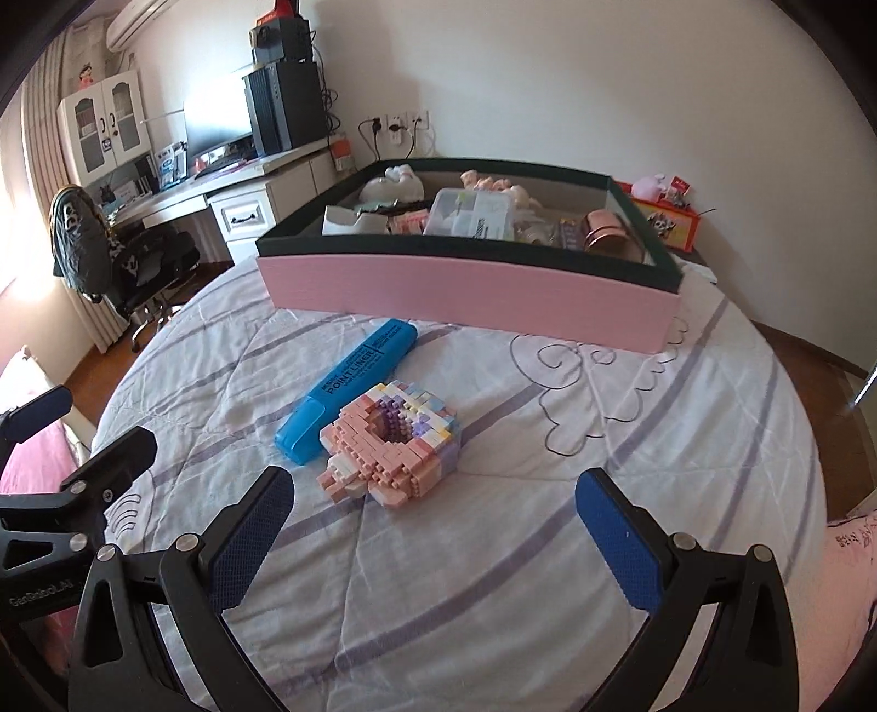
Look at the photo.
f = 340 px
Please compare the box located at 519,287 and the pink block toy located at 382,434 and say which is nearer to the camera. the pink block toy
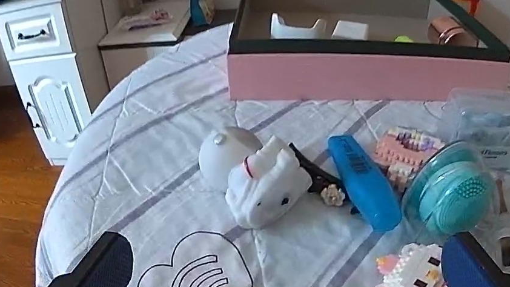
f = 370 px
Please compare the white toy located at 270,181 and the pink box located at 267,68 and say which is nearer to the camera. the white toy
